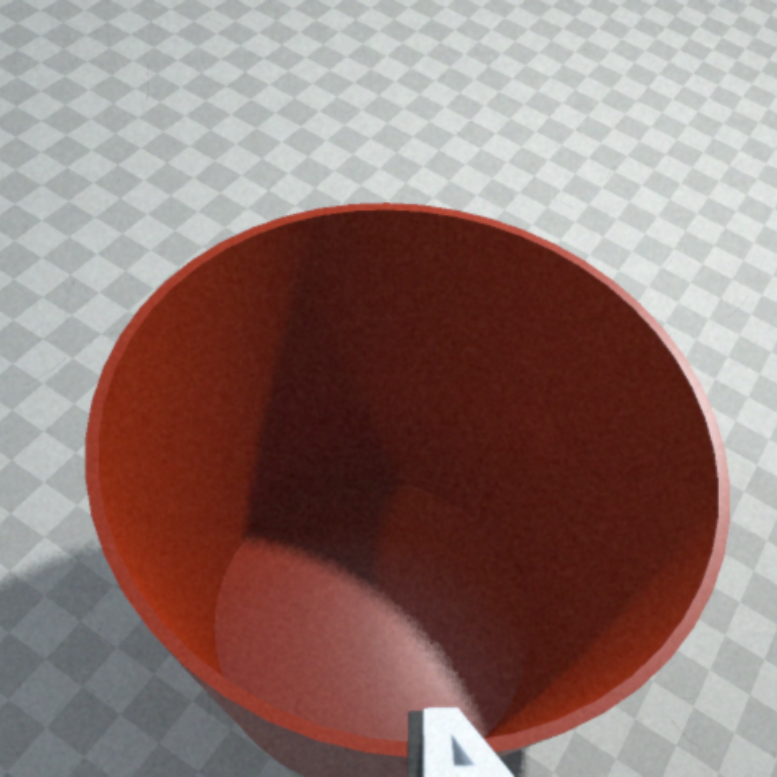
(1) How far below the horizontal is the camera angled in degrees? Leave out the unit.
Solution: 54
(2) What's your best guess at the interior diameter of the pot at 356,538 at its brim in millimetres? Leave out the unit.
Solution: 238
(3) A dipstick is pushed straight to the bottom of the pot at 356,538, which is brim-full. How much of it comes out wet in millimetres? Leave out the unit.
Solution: 187
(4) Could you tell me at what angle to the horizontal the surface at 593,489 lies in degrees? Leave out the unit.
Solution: 80
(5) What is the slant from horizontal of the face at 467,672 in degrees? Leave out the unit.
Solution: 0
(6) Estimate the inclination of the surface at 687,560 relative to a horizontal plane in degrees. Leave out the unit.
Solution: 80
